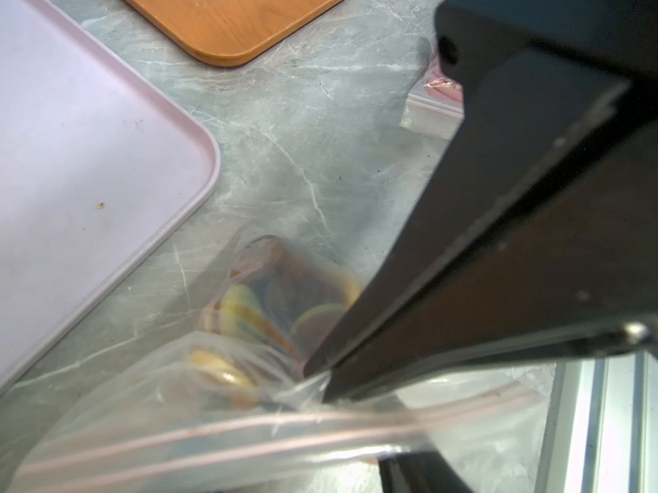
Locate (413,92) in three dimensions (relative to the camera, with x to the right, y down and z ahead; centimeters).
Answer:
(6.3, -11.0, 21.5)

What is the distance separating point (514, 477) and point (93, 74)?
34.7cm

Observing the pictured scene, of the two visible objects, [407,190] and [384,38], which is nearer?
[407,190]

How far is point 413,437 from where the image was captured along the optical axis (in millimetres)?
73

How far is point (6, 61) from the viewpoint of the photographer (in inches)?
6.22

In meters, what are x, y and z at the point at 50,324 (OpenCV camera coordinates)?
(-0.134, 0.035, 0.121)

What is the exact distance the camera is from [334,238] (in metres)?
0.183

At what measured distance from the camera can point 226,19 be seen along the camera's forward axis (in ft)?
0.732

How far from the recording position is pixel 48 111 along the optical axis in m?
0.155

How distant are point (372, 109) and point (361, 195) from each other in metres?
0.083

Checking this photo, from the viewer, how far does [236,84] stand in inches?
8.10

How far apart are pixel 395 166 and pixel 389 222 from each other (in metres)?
0.048

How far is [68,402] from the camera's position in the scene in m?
0.115

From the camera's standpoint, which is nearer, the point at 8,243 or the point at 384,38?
the point at 8,243

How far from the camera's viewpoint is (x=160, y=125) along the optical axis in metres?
0.173

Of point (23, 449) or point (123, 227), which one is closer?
point (23, 449)

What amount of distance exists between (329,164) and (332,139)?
2.2cm

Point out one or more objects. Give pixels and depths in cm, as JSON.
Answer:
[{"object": "lilac tray", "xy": [47, 170], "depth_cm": 14.3}]
